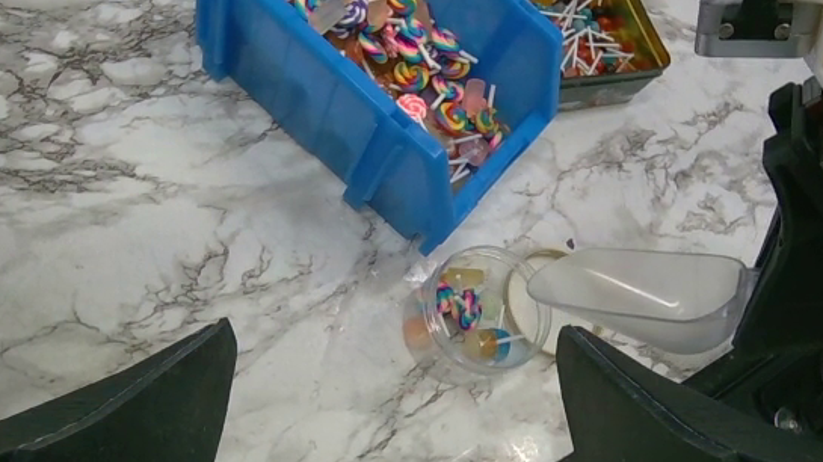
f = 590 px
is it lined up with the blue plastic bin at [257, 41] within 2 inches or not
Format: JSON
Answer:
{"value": false}
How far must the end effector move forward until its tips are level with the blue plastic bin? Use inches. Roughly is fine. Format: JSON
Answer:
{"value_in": 10}
